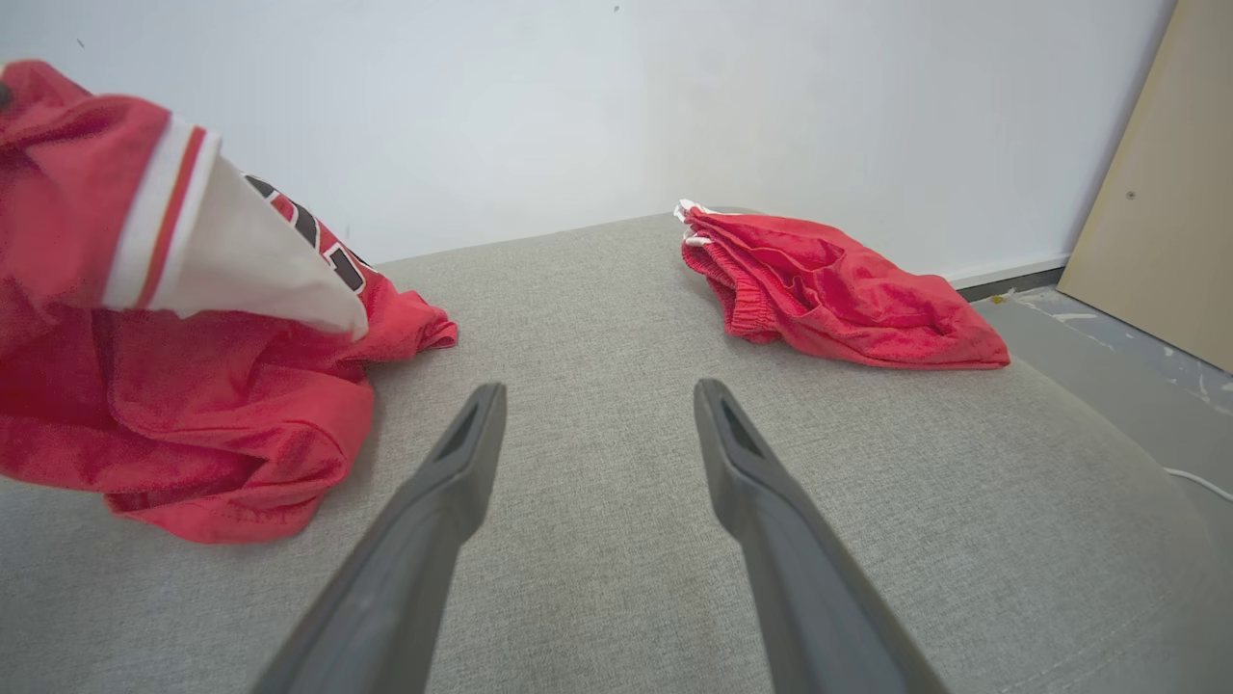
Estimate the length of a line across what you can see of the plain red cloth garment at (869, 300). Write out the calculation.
Actual span ≈ 18.8 cm
Opposite edges: (685, 260), (991, 327)
Span in pixels = √((991 − 685)² + (327 − 260)²) = 313 px
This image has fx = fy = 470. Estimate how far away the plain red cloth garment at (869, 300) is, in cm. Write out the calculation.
Depth = focal length × actual span / span in pixels = 470 × 18.8 / 313 = 28.2 cm
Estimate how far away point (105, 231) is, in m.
0.137
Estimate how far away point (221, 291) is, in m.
0.169
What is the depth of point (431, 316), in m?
0.292
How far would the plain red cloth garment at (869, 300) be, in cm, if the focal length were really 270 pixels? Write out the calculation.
Depth = focal length × actual span / span in pixels = 270 × 18.8 / 313 = 16.2 cm
